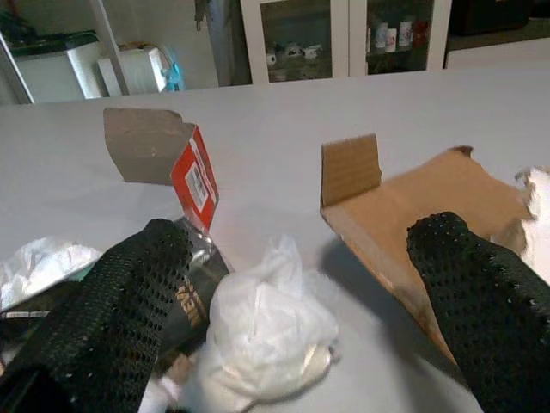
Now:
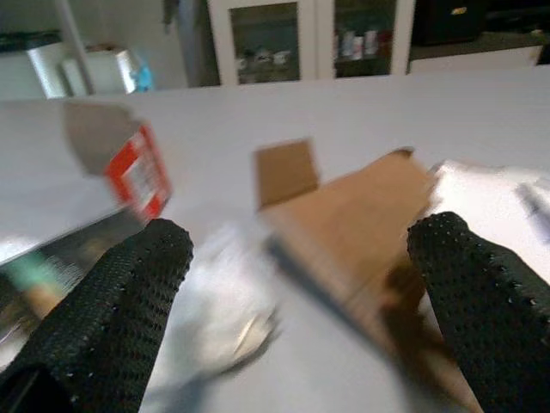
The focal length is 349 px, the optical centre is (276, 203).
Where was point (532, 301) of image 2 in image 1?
on the gripper
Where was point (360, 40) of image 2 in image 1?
[394, 31]
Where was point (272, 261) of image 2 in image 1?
[326, 273]
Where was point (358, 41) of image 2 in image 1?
[392, 33]
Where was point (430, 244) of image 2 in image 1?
on the gripper
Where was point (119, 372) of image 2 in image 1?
on the gripper
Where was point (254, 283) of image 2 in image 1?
[319, 303]
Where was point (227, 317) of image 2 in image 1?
[293, 340]
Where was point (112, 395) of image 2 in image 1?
on the gripper
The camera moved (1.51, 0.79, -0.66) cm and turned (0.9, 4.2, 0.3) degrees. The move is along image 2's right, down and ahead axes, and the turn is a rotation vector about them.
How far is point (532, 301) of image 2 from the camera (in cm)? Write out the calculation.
Same point in image 1: it moves with the camera, so can't triangulate
Estimated depth ≈ 6.1 cm
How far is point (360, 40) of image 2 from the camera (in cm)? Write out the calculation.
Same point in image 1: (394, 31)
Lens distortion: small
Without the rotation = (394, 31) rotated by (-0.9, -4.2, -0.3) degrees = (365, 41)
Parallax in x = 365 − 360 = 5 px, too small to triangulate
Estimated depth ≈ 123.2 cm
